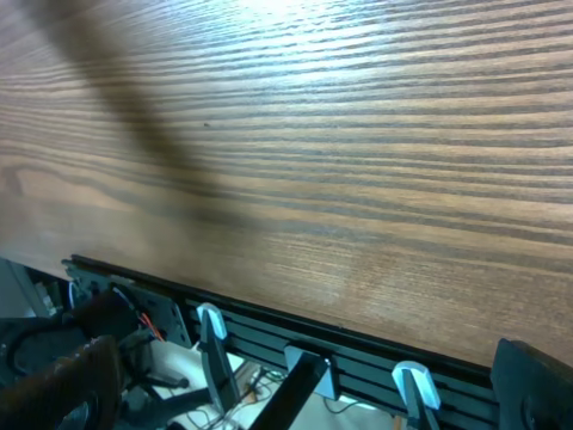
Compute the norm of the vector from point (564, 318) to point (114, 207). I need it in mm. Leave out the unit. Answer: 423
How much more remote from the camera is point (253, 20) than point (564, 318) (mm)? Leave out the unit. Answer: 32
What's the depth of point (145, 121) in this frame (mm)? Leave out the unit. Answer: 346
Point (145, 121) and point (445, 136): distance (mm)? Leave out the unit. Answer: 255
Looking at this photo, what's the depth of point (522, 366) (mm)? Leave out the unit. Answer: 79
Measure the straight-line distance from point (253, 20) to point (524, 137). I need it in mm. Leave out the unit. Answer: 173
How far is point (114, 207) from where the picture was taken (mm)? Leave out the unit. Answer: 440
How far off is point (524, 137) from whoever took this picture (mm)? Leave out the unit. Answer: 185
